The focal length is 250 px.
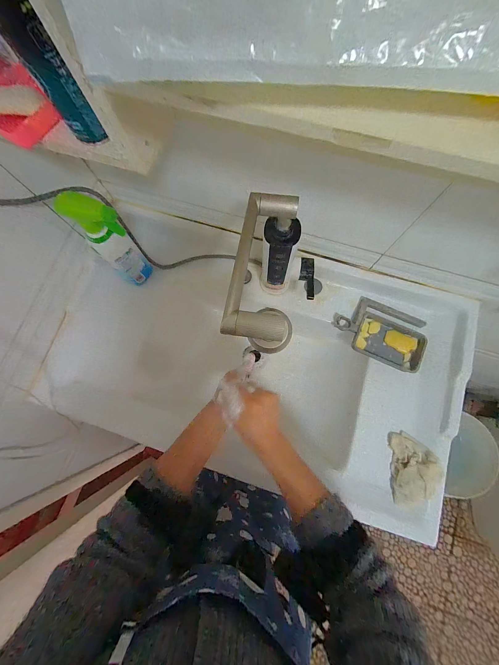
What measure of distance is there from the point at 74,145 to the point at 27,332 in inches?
13.94

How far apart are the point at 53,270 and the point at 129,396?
30.4 cm

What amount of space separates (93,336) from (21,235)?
0.706 feet

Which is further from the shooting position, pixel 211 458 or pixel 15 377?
pixel 15 377

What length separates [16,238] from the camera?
1.361 feet

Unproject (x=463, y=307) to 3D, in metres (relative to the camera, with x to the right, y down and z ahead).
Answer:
(0.437, -0.052, 0.503)

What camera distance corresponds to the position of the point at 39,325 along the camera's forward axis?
48.7cm

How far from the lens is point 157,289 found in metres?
0.585

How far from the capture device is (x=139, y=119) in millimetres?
258

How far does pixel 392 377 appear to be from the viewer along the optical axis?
51.8 cm

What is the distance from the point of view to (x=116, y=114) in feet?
0.777

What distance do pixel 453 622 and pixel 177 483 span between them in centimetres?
162.4

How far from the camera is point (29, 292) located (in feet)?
1.481

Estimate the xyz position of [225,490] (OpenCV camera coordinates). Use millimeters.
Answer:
(-35, 237, 369)

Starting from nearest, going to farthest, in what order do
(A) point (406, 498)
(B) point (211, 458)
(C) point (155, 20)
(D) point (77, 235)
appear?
(C) point (155, 20), (B) point (211, 458), (A) point (406, 498), (D) point (77, 235)

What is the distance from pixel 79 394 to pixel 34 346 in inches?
4.98

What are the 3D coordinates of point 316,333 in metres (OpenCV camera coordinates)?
(0.167, 0.003, 0.612)

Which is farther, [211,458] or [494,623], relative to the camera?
[494,623]

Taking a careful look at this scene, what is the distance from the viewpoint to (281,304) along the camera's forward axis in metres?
0.577

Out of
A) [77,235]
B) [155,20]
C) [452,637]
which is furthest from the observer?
[452,637]

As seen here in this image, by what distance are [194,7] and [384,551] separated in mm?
1683

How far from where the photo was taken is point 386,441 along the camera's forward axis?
19.24 inches

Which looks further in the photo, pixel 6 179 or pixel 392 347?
pixel 392 347
